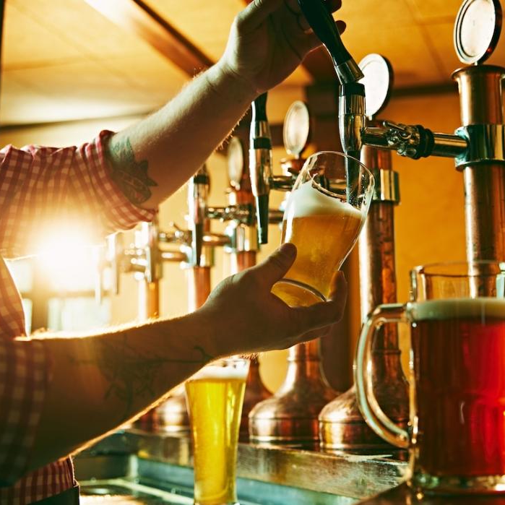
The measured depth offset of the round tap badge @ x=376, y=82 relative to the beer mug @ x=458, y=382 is 399 millimetres.
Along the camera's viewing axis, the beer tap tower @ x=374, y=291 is 1349 millimetres out.
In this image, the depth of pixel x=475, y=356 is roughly 945 millimetres.
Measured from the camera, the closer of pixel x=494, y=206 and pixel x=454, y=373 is pixel x=454, y=373.
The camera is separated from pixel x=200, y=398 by 1172 millimetres.
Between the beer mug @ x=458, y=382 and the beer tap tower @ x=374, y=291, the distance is 412 millimetres.
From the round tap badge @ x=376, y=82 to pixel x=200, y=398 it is 426 millimetres.
